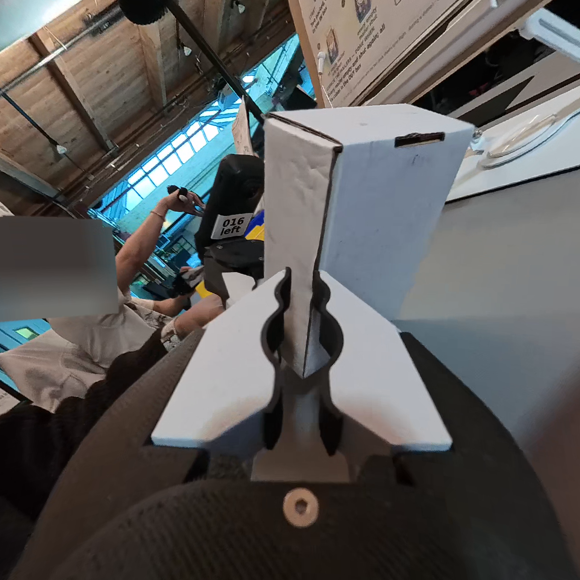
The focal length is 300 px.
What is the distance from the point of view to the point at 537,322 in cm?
16.4

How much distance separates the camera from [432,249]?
303mm

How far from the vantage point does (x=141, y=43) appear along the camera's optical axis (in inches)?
172.83

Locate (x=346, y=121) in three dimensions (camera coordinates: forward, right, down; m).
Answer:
(0.136, 0.026, -0.075)

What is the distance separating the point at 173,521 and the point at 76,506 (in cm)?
2.0

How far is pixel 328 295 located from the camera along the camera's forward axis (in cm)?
11.4

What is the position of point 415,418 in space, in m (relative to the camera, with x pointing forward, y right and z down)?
(0.066, 0.029, 0.029)

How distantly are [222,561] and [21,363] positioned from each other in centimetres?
131.5

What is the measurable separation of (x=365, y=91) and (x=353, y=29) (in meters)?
0.06

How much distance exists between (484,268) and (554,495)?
161 millimetres

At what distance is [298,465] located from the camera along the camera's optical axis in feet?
0.71

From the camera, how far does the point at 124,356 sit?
15.54 inches

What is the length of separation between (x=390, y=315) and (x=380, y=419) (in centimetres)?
15.7

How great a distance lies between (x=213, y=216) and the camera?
0.930ft

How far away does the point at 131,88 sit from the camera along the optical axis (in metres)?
5.00

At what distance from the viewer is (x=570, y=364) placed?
137 millimetres

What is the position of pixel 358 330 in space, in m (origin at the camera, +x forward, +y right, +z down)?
(0.093, 0.022, 0.013)
